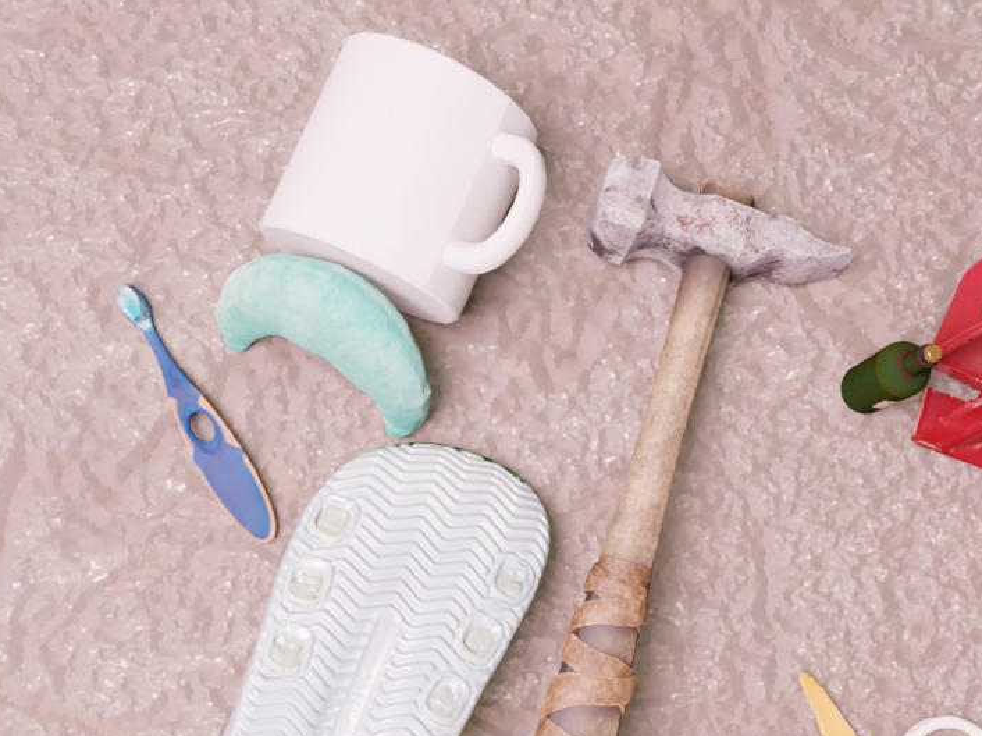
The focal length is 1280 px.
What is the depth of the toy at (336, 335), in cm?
55.6
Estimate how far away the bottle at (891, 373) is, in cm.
56.6
